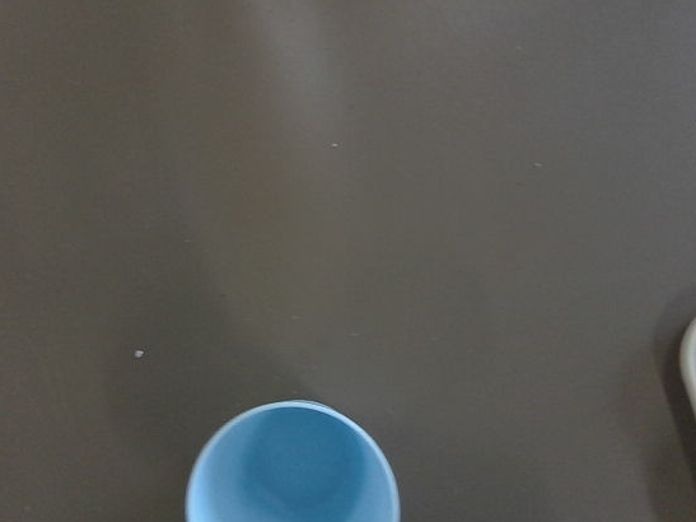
Report the depth value at the spot at pixel (466, 214). Use mm.
approximately 316mm
Report the depth value at the spot at pixel (571, 13). Use mm.
approximately 330mm
Report the depth value at the spot at pixel (350, 456). Use mm.
approximately 290mm
Report the depth value at the spot at pixel (163, 402). Use mm.
approximately 300mm
Report the depth value at the spot at pixel (694, 166). Use mm.
approximately 322mm
Report the depth value at the spot at pixel (370, 149). Use mm.
approximately 318mm
